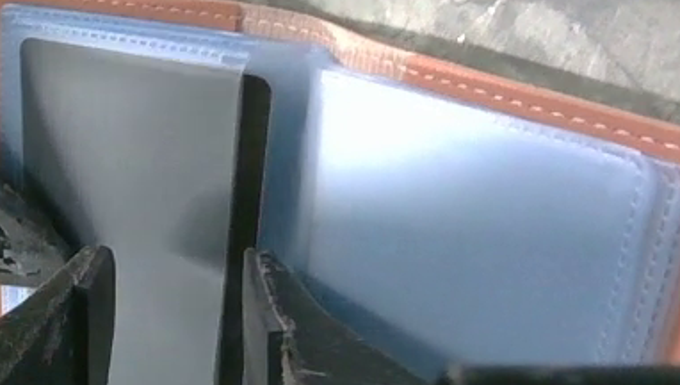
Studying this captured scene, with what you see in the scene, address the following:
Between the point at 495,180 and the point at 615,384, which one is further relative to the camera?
the point at 495,180

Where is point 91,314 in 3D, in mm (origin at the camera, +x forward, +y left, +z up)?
(117, 39, -19)

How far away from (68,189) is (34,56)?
29 millimetres

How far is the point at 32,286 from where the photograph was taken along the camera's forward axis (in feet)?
0.523

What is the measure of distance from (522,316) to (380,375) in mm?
43

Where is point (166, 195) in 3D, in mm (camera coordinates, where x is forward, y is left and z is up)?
(150, 35, -1)

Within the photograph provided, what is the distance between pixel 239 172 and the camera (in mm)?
144

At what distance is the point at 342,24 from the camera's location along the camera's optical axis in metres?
0.145

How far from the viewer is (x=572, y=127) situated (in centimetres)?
11.2

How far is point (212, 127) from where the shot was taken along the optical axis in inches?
5.58

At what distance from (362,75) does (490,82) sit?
21mm

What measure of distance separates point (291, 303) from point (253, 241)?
0.040 m

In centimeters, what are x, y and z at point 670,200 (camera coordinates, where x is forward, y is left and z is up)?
(10.5, -4.1, -0.1)

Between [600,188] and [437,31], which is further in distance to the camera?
[437,31]

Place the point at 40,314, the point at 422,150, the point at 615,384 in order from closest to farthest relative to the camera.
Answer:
the point at 615,384 < the point at 40,314 < the point at 422,150

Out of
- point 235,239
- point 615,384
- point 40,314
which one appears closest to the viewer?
point 615,384

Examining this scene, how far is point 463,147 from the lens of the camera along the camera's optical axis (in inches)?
4.74

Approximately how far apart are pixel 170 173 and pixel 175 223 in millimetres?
11

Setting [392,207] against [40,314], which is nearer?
[40,314]

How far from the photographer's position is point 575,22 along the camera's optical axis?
11.7 centimetres

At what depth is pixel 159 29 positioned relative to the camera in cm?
14.0

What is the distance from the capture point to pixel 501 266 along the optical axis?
12.2cm

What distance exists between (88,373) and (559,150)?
0.075 metres
